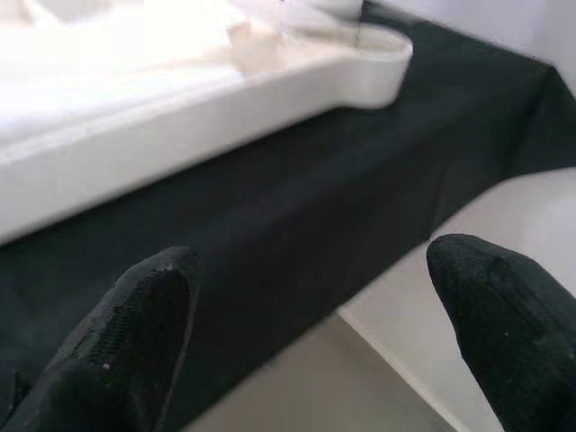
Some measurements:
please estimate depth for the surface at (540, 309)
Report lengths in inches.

2.5 inches

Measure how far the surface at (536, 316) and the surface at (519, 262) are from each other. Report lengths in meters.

0.014 meters

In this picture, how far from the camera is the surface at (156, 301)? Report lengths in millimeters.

74 millimeters

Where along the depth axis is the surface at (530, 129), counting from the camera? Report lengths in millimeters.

419 millimeters

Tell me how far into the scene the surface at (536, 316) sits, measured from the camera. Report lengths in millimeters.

63 millimeters

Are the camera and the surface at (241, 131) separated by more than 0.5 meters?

No

